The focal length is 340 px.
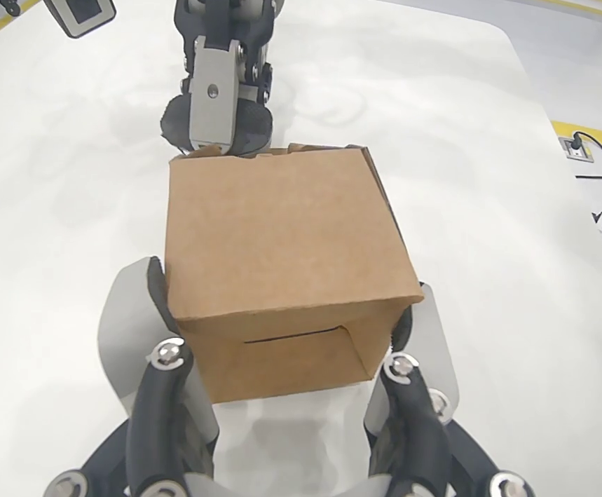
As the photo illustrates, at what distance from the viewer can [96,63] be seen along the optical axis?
330 mm

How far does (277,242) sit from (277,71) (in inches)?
11.50

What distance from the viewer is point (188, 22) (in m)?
0.171

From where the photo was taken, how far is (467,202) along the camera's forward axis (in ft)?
0.853

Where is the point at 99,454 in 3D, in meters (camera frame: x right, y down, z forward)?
(-0.050, 0.051, 0.075)

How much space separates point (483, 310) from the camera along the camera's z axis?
0.667 feet

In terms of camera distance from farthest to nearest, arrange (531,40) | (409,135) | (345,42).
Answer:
(531,40) > (345,42) > (409,135)

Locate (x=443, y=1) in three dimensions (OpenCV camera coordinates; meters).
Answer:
(0.880, -1.525, 2.172)

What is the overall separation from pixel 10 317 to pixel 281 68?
1.028 feet

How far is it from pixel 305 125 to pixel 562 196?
0.723 feet

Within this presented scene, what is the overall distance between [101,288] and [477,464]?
0.196 metres

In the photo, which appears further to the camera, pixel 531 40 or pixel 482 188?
pixel 531 40

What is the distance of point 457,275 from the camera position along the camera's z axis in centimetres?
21.8

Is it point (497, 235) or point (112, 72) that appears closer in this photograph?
point (497, 235)

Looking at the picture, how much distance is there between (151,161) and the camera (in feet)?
0.833

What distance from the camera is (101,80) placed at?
1.027 ft

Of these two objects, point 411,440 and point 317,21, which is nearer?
point 411,440

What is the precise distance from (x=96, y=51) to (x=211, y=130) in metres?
0.278

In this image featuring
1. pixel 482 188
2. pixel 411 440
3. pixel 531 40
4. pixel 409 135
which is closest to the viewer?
pixel 411 440

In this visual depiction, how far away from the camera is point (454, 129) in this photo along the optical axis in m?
0.317

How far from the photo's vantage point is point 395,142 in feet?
0.968

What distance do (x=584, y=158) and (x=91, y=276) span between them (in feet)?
5.530

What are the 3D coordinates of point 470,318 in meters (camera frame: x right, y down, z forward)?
(0.102, 0.042, 0.199)
